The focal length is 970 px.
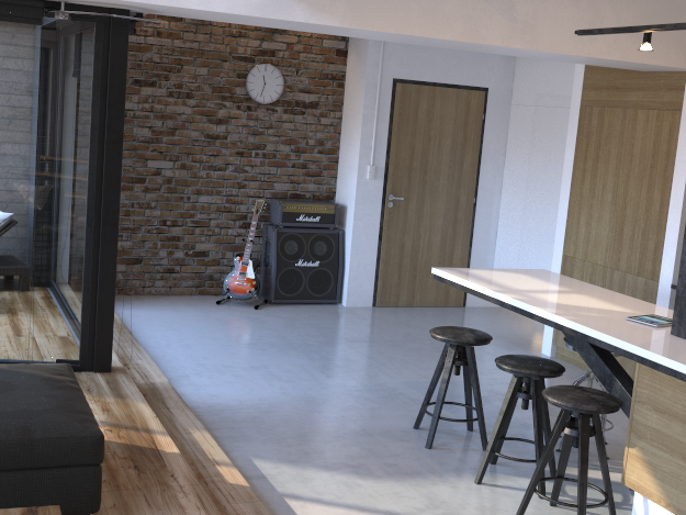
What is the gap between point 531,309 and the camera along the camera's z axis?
16.3 feet

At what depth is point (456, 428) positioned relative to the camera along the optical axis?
19.0 ft

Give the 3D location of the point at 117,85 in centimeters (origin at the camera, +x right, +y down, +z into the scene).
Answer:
(-124, -95, 535)

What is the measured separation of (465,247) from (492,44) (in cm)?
397

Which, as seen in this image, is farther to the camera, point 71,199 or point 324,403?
point 324,403

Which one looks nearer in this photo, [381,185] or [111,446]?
[111,446]

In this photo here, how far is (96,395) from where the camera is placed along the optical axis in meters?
5.17

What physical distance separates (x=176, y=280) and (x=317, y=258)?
1309 mm

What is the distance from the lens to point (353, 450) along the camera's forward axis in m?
5.26

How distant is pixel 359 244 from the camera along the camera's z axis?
29.5ft

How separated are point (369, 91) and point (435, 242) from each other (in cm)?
158

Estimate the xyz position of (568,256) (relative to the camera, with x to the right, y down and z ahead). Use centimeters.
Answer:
(175, -1, 760)

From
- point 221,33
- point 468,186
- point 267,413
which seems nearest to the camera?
point 267,413

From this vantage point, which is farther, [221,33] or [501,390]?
[221,33]

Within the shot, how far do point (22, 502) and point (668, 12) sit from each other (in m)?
4.75

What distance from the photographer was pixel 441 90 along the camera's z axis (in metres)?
9.04

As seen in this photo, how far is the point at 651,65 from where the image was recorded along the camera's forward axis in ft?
20.3

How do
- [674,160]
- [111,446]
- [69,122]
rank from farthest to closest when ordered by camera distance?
1. [674,160]
2. [69,122]
3. [111,446]

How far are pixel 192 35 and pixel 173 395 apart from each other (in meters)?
4.03

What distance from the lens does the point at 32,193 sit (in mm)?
5433

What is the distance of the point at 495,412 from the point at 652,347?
2.07m

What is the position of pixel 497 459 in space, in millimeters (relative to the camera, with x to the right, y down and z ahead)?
(830, 1084, 5235)

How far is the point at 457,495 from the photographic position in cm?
476
